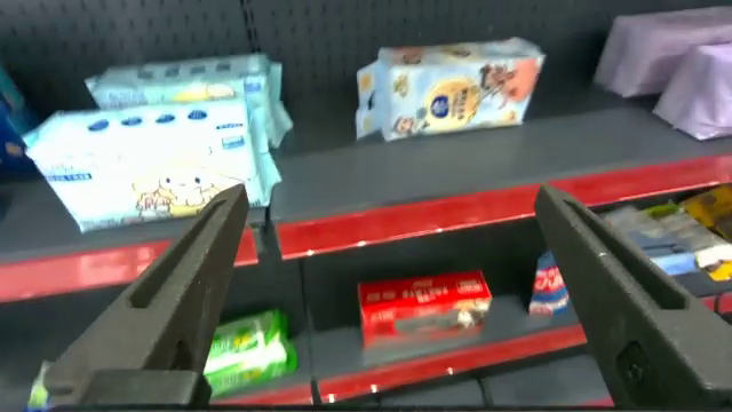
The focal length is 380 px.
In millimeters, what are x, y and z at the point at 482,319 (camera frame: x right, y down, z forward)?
(223, 210, 726)

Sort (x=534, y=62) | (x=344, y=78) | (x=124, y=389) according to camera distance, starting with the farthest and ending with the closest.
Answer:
(x=344, y=78), (x=534, y=62), (x=124, y=389)

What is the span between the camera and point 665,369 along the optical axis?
0.07 m

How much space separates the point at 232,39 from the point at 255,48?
0.04 m

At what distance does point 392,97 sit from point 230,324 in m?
0.53

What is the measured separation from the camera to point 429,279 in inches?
28.18

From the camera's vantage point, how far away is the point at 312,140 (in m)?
0.55

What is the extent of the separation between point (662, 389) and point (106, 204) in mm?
472

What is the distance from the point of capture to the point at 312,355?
0.75m

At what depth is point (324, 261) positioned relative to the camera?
92.5 cm

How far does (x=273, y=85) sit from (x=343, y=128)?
0.12 metres

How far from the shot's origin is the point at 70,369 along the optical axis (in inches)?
2.53

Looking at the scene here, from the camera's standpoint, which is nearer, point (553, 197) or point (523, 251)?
point (553, 197)

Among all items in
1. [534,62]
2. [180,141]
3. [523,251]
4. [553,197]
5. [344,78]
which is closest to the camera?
[553,197]

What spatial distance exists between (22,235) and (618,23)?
872 millimetres

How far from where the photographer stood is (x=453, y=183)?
45.7 cm

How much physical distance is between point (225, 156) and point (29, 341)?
832 mm

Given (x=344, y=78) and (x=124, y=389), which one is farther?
(x=344, y=78)

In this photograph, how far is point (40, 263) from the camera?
0.40 metres

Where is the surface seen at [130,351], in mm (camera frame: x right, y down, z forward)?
(-42, 25, 67)

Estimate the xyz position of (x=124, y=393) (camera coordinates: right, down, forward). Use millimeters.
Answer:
(-39, 29, 61)

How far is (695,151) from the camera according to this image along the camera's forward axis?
495 millimetres

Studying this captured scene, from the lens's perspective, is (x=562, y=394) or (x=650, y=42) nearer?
(x=650, y=42)
